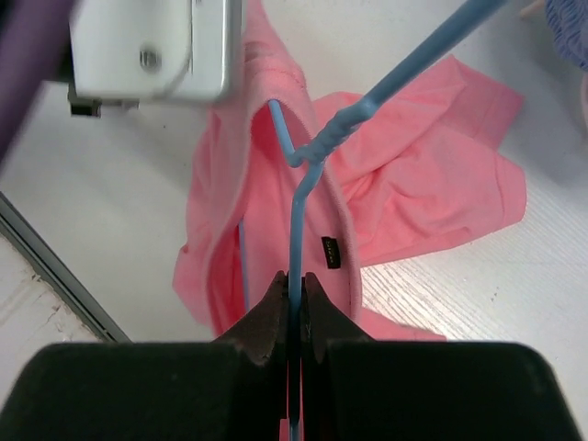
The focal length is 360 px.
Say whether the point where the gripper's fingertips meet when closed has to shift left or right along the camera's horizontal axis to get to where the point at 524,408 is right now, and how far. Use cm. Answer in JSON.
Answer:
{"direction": "right", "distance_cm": 2.1}

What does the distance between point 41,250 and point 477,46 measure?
0.441 m

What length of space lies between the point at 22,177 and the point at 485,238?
1.407ft

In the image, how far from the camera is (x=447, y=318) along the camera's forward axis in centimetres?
28.7

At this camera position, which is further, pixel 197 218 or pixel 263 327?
pixel 197 218

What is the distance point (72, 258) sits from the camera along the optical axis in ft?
1.077

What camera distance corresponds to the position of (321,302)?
10.6 cm

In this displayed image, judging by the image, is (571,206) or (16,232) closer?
(571,206)

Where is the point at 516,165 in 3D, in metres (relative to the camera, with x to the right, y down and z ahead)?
(0.182, -0.048, 0.299)

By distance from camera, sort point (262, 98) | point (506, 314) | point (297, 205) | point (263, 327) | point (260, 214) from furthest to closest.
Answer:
point (506, 314)
point (260, 214)
point (262, 98)
point (297, 205)
point (263, 327)

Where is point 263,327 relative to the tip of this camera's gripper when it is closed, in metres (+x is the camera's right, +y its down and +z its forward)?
(-0.007, 0.002, -0.062)

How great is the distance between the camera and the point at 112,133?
34.6 cm

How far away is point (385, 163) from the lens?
0.964 ft

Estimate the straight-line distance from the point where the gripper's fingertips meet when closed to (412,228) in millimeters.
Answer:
171

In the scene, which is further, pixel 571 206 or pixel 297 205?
pixel 571 206

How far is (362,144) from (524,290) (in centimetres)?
17.4

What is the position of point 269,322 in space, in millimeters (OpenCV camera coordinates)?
(-7, 25, 91)

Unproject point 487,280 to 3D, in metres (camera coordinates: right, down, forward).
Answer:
(0.152, 0.046, 0.289)

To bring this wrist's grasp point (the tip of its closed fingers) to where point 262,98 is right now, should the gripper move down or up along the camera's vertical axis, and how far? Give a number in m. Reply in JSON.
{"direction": "up", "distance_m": 0.070}

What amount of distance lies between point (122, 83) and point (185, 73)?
0.69 inches

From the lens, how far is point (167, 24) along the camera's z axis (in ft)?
0.306

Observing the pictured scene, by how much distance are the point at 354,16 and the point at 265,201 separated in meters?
0.245

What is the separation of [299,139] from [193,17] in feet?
0.203

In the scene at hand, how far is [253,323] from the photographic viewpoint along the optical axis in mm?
90

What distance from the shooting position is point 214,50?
0.096 m

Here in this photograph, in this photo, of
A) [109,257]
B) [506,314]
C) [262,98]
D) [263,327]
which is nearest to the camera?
[263,327]

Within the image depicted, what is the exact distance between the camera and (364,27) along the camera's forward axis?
338 millimetres
